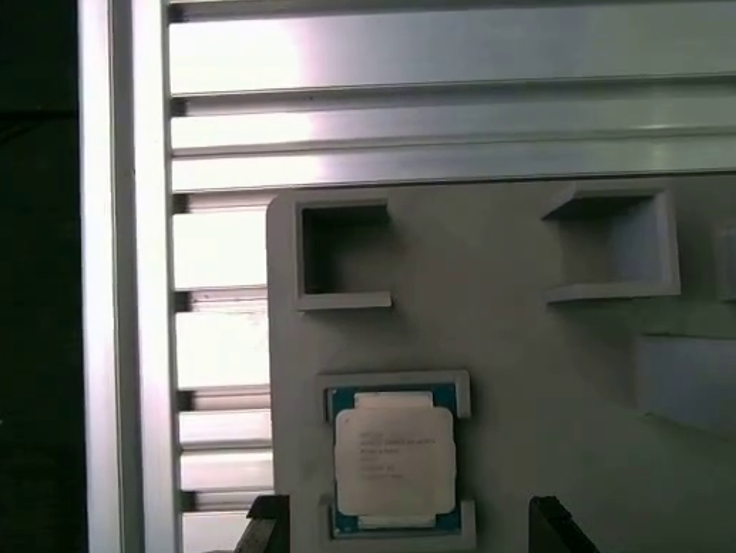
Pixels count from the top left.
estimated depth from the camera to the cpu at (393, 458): 20.1 centimeters
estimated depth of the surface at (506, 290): 22.0 centimeters
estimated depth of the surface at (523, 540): 21.3 centimeters
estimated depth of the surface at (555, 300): 20.5 centimeters
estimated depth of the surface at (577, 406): 21.7 centimeters
